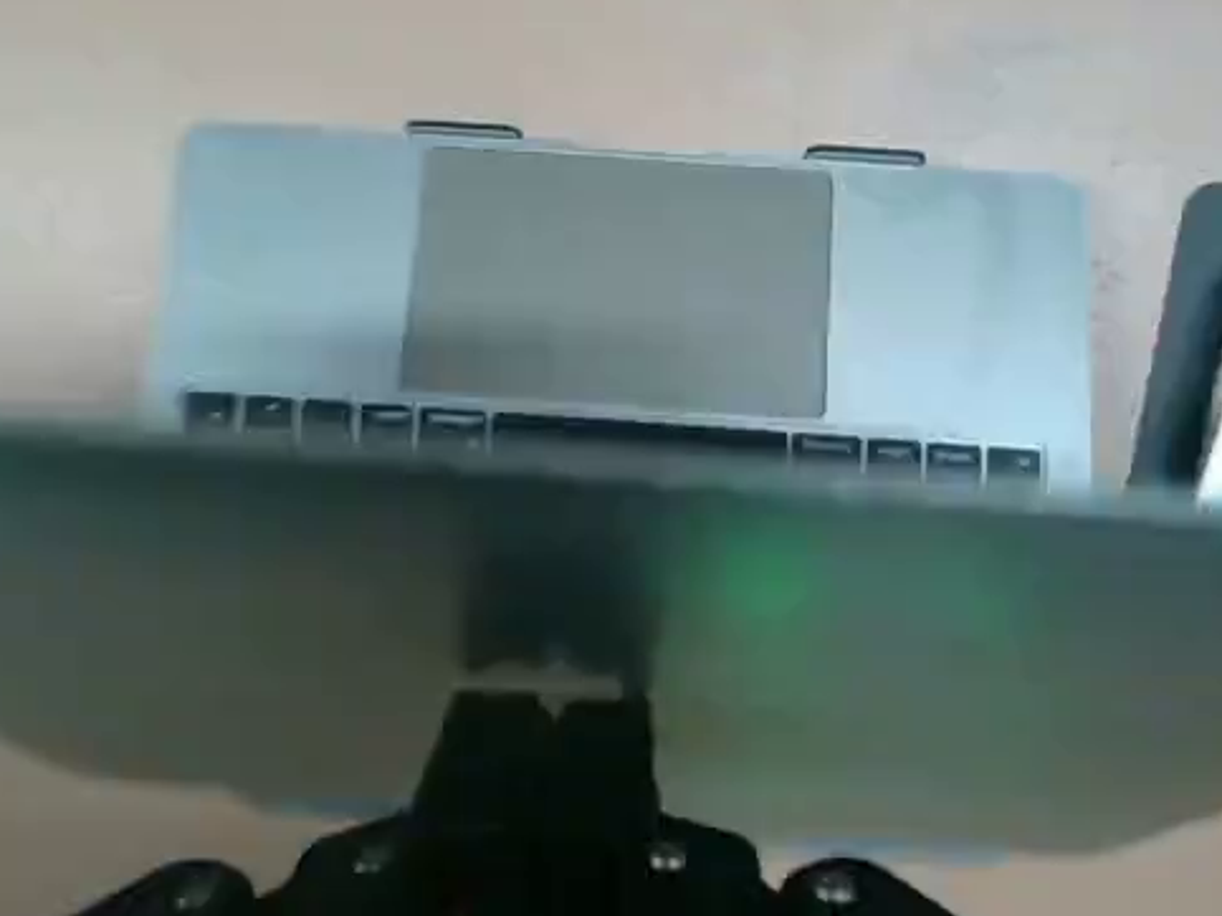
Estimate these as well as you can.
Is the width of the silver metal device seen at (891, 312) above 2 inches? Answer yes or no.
Yes
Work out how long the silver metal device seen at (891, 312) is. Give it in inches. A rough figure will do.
About 12 inches
